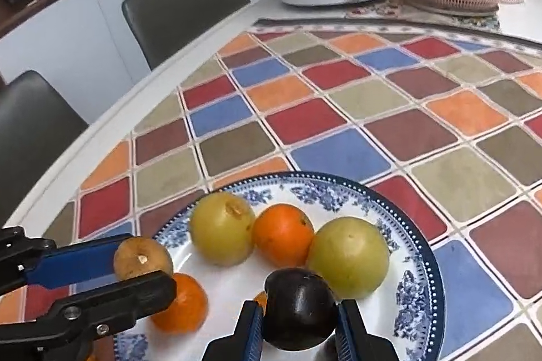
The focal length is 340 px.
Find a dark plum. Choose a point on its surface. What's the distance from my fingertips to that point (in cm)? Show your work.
Where the fingertips would meet: at (301, 313), depth ≈ 12.9 cm
Dark plum: at (298, 309), depth ≈ 11.1 cm
Ahead = object depth − fingertip depth = 11.1 − 12.9 = -1.8 cm
Right of the fingertips ≈ -0.1 cm
Down from the fingertips ≈ -0.6 cm
Total distance = √(ahead² + right² + down²) = √((-1.8)² + (-0.1)² + (-0.6)²) = 1.9 cm
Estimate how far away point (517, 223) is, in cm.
22.0
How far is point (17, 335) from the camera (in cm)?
7.5
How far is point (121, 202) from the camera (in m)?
0.31
